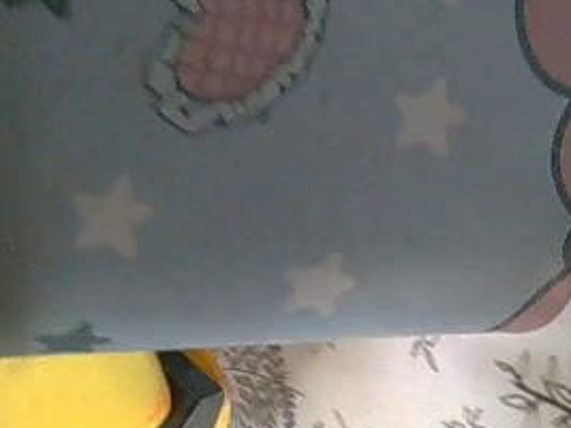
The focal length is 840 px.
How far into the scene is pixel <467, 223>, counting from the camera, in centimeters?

8.0 centimeters

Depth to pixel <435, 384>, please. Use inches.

5.2 inches

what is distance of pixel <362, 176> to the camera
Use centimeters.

7.6 centimeters

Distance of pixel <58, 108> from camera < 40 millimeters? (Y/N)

N

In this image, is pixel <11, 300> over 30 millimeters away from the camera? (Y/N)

Y

